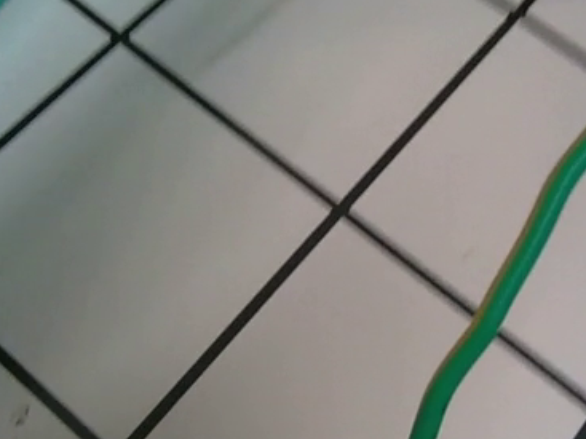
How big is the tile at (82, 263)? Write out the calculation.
Real size: about 9.4 cm
Opposite edges: (5, 347), (213, 122)
Apparent size = sqrt((213 - 5)^2 + (347 - 122)^2) = 306 px
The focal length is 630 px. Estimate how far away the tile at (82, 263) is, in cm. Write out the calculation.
Distance = focal length * real size / apparent size = 630 * 9.4 / 306 = 19.4 cm
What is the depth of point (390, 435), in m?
0.183
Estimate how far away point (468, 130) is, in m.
0.213
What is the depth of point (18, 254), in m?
0.194
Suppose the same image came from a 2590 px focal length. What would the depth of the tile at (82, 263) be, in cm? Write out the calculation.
Distance = focal length * real size / apparent size = 2590 * 9.4 / 306 = 79.6 cm
